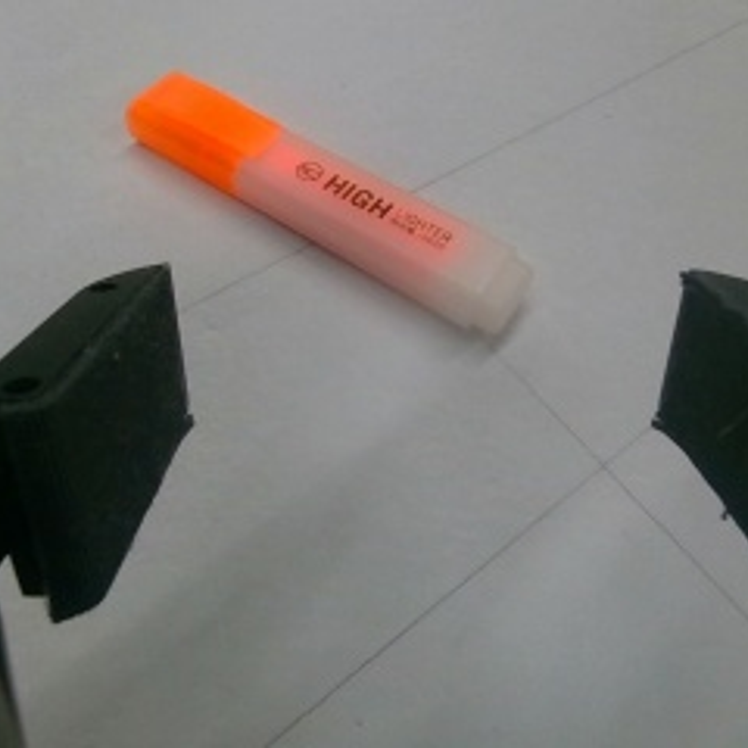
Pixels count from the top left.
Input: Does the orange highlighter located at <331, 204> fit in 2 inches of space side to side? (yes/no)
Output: yes
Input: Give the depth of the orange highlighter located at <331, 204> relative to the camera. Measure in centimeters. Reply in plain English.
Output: The orange highlighter located at <331, 204> has a depth from the camera of 17.5 centimeters.
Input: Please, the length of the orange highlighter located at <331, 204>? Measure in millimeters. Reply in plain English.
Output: The object referred to as the orange highlighter located at <331, 204> is roughly 121 millimeters long.
